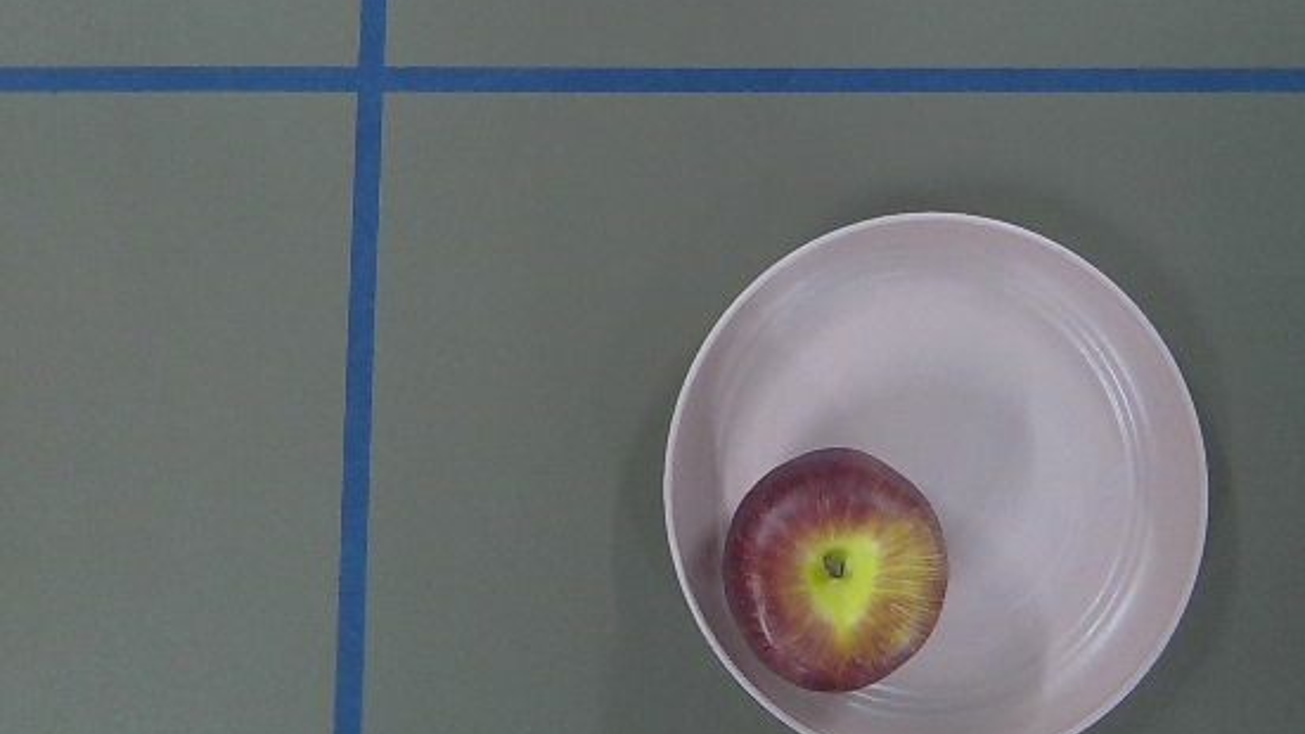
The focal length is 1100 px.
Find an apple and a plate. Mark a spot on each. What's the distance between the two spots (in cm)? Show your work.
Apple: pixel (834, 559), depth ≈ 35.6 cm
Plate: pixel (955, 346), depth ≈ 43.0 cm
Offset across the image ≈ 8.0 cm
Depth offset = 43.0 - 35.6 = 7.4 cm
Straight-line distance = √(offset across the image² + depth offset²) = √(8.0² + 7.4²) = 10.9 cm
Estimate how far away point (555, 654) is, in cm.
41.5
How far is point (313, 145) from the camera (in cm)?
43.6
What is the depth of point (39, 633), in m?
0.409
